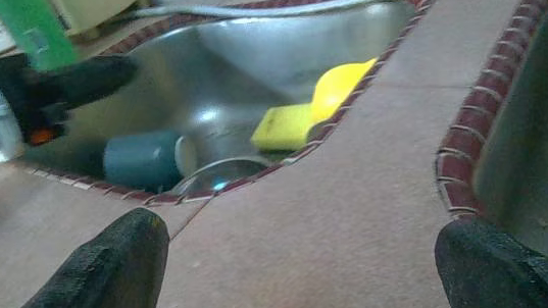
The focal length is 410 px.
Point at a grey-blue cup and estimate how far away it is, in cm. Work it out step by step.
Pixel: (146, 159)
Edge pixels: (103, 161), (179, 161)
Span in the image = 179 − 103 = 76 px
Physical span ≈ 9.1 cm
Depth = focal length × physical span ÷ span in the image = 410 × 9.1 ÷ 76 = 49.1 cm
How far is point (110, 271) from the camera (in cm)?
7.1
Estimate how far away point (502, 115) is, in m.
0.22
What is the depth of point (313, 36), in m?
0.45
